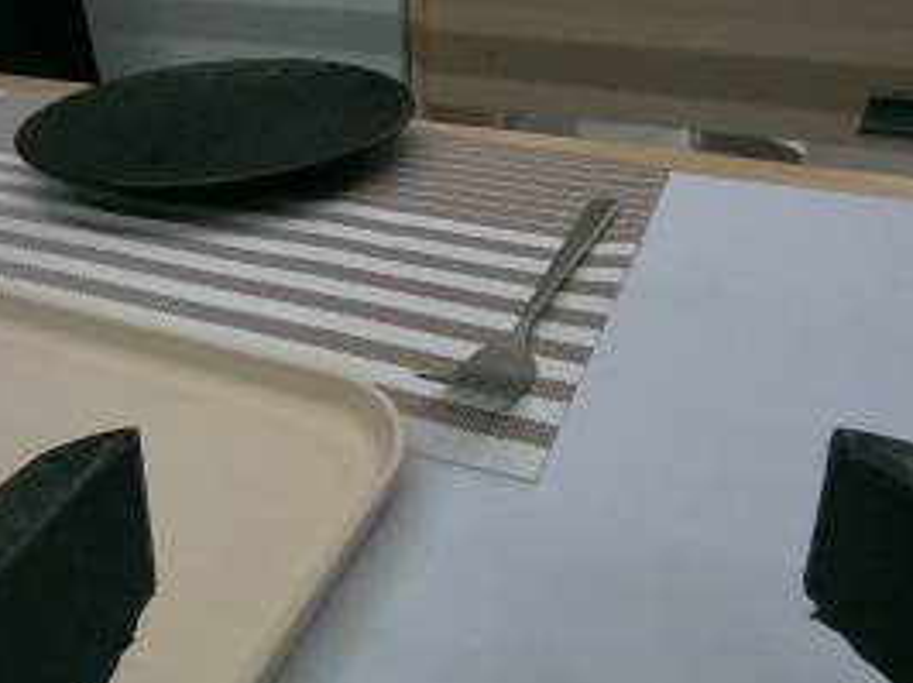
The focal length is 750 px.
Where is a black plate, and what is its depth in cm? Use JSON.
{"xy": [238, 121], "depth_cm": 42.3}
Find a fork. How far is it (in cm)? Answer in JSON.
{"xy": [495, 372], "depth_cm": 24.5}
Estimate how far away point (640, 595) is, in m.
0.176
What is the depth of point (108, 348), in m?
0.253
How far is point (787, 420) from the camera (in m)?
0.225
